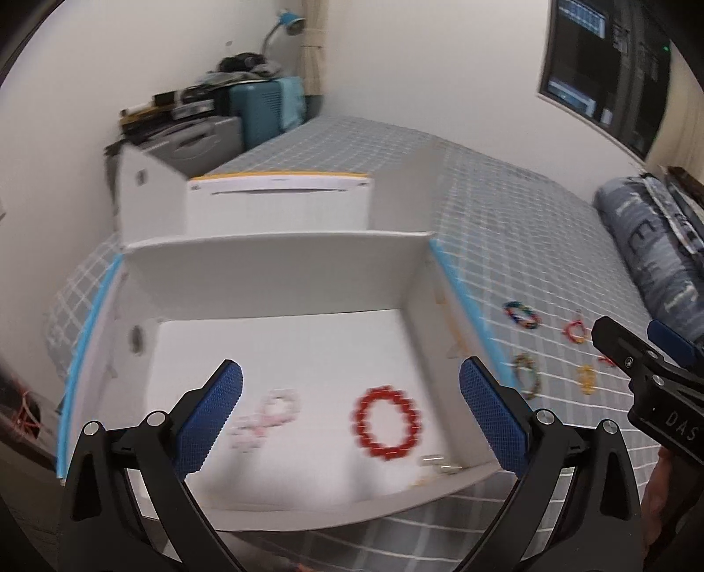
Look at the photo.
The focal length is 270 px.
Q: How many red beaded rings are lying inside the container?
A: Just one
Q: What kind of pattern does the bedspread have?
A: A grid of pale lines on grey
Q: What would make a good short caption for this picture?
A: Sorting bracelets in a bedroom
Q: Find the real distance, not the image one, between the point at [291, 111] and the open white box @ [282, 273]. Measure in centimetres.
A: Around 101.2 centimetres
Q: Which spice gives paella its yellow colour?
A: Saffron
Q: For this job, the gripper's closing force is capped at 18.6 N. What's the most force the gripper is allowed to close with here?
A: The gripper may close with at most 18.6 N.
